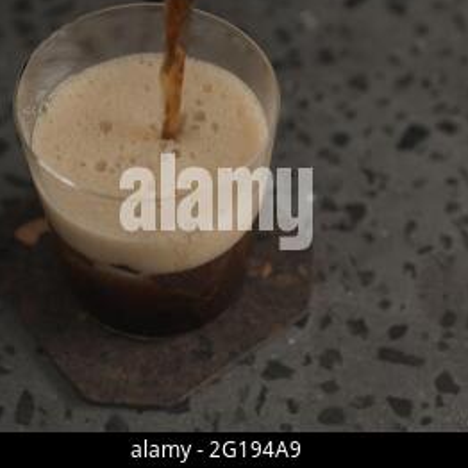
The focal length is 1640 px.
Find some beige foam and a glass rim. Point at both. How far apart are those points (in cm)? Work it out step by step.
Beige foam: pixel (129, 138), depth ≈ 52.3 cm
Glass rim: pixel (106, 13), depth ≈ 53.3 cm
Offset in the image plane ≈ 4.2 cm
Depth offset = 53.3 − 52.3 = 1.0 cm
Distance = √(offset in the image plane² + depth offset²) = √(4.2² + 1.0²) = 4.3 cm
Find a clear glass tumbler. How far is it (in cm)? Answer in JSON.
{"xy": [100, 211], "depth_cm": 50.0}
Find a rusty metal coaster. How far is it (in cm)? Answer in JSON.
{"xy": [125, 354], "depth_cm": 54.2}
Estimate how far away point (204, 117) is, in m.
0.53
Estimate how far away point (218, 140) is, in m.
0.52
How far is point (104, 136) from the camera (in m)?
0.52
